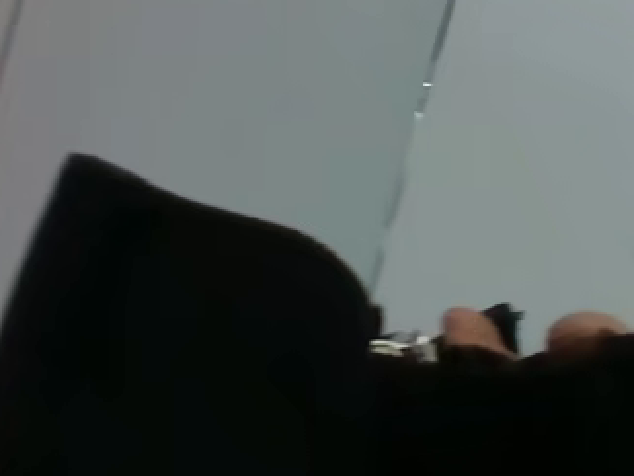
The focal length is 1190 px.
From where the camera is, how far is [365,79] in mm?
854

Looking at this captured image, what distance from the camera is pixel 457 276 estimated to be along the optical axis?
2.899ft

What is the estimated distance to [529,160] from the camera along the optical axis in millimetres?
876

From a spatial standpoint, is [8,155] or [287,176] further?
[287,176]

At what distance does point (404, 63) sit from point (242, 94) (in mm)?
204

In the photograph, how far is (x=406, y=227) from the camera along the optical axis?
2.983 feet

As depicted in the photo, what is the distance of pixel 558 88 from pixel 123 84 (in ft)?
1.222

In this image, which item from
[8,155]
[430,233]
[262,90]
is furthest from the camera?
[430,233]

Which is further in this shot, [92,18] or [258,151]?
[258,151]

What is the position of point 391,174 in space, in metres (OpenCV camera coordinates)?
(0.057, -0.049, 0.911)

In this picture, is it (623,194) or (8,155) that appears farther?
(623,194)

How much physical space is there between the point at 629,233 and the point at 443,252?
0.456 feet

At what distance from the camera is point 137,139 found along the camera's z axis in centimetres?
65.6

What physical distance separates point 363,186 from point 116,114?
0.932 ft

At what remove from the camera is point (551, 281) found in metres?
0.850

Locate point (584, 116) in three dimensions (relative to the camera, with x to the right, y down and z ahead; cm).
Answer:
(19.6, -9.0, 86.4)

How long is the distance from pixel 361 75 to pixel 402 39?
5.9 cm

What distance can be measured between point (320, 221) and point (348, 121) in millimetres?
75

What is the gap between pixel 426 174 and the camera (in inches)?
35.88

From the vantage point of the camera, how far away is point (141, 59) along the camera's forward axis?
64.4 centimetres

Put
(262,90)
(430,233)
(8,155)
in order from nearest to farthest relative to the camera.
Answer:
(8,155) < (262,90) < (430,233)

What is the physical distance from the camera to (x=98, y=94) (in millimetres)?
621

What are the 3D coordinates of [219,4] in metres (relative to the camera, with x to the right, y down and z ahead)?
(-0.057, -0.136, 0.694)
